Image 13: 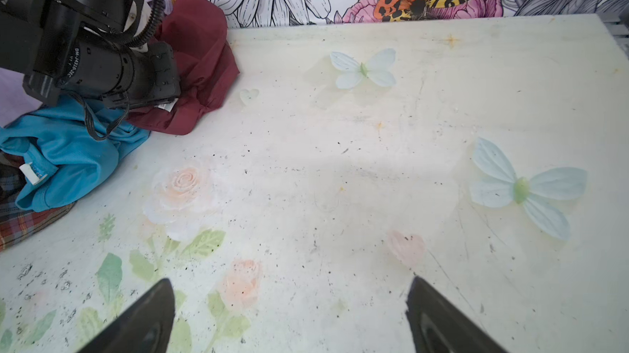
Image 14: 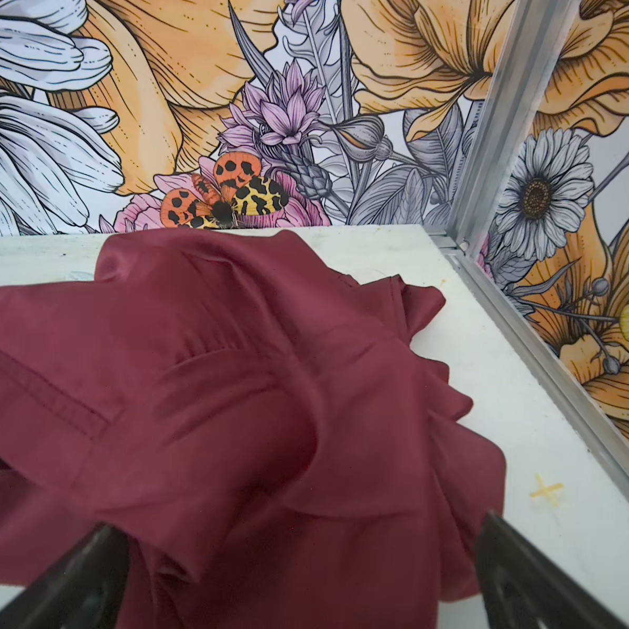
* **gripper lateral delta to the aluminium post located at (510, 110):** right 0.23 meters
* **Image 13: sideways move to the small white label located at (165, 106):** left 0.18 meters
